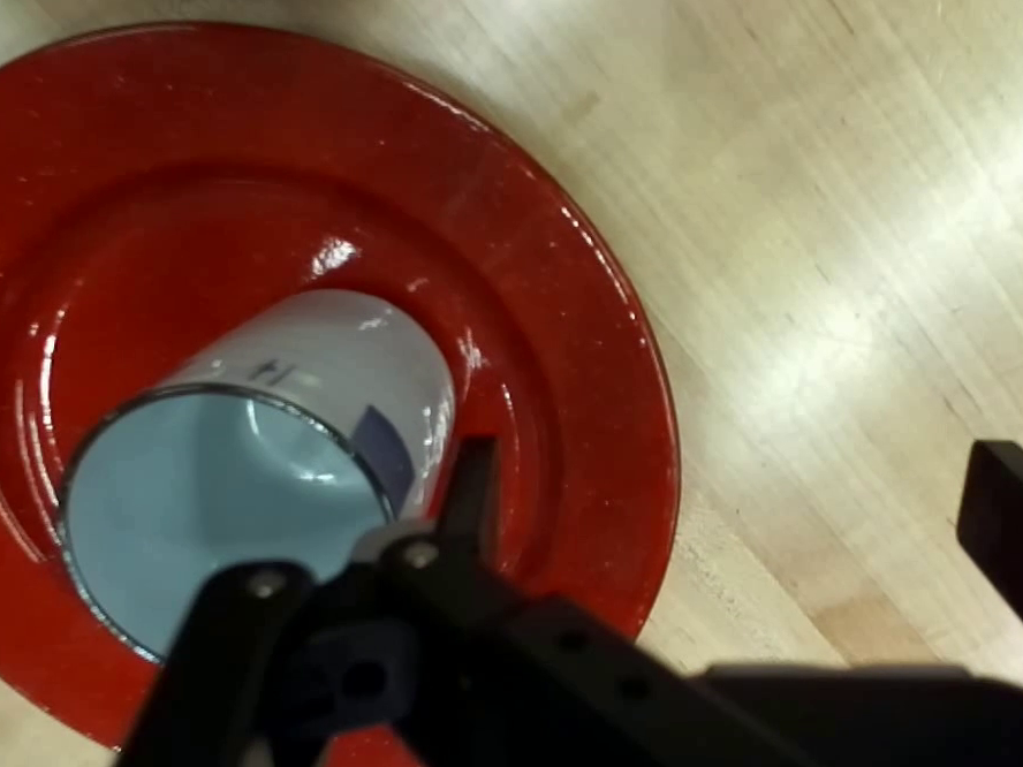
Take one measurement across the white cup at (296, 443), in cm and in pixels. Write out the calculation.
True size: about 10.7 cm
Edges: (77, 587), (438, 351)
Size in pixels = sqrt((438 - 77)^2 + (587 - 351)^2) = 431 px
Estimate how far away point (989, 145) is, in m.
0.235
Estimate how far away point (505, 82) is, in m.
0.238
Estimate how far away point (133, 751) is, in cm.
8.0
